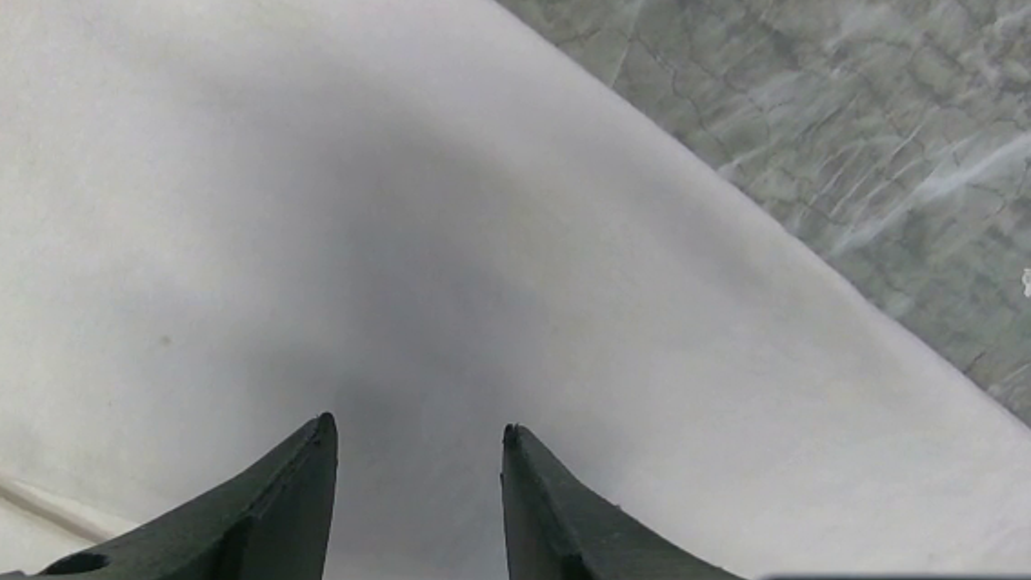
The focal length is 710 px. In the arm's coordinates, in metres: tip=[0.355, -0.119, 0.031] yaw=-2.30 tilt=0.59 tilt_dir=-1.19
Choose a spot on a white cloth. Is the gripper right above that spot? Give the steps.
White cloth: pixel (220, 177)
Going straight down, the gripper lands at: (399, 403)
Error right in the picture ≈ -0.034 m
Error up in the picture ≈ 0.053 m
Picture right, in the arm's axes = (cos(yaw), sin(yaw)) = (cos(-2.30), sin(-2.30)) = (-0.666, -0.746)
Picture up, in the arm's axes = (-sin(yaw), cos(yaw)) = (0.746, -0.666)
Move = error right × picture right + error up × picture up = -0.034 × (-0.666, -0.746) + 0.053 × (0.746, -0.666) = (0.062, -0.010) m
Target = tip + move = (0.355, -0.119) + (0.062, -0.010) = (0.417, -0.129) m
Distance to move = √(0.062² + (-0.010)²) = 0.063 m
Lined up (within 0.02 m)? 0.063 ≥ 0.02, so no
